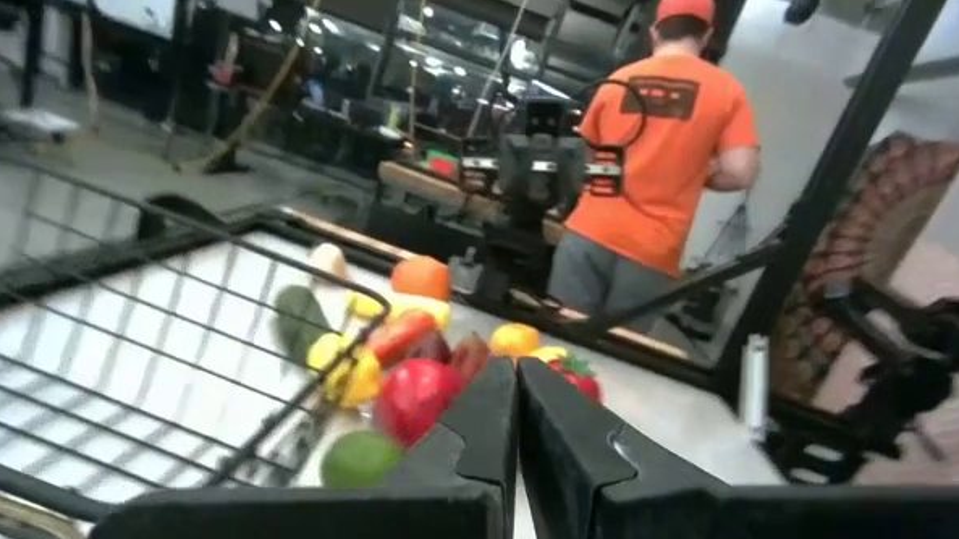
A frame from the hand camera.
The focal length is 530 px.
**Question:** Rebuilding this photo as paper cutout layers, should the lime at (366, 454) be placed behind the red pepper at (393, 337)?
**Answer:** no

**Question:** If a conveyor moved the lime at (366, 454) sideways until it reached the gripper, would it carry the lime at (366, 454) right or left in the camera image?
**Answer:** right

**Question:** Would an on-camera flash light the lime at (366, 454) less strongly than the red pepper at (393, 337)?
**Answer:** no

